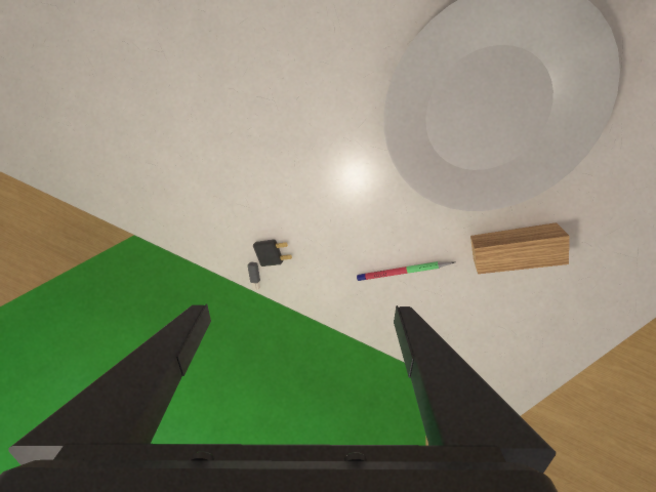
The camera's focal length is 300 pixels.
(1) Does the charger at 270,252 lie closer than 20 centimetres to the tips of the claw? Write 1 for yes and 0 for no.
Solution: 0
(2) how far forward along the gripper's pointing direction is the plate at 500,99 relative to the finger tips
Solution: approx. 24.8 centimetres
(3) Tell me the along-axis distance from the gripper's tips to the surface at 603,69.
Solution: approx. 21.7 centimetres
(4) what correction lines the end effector up with the plate at 500,99? horizontal and vertical
Solution: 19.1 centimetres right, 7.2 centimetres up
(5) fingertips to the plug at 254,275, forward component along the tool axis only?
Solution: approx. 32.2 centimetres
(6) How long is a straight line from the fingertips to the pen at 403,270?
Solution: approx. 32.5 centimetres
(7) What distance lies between the block at 521,248 and the tips of the gripper?
Solution: approx. 32.1 centimetres
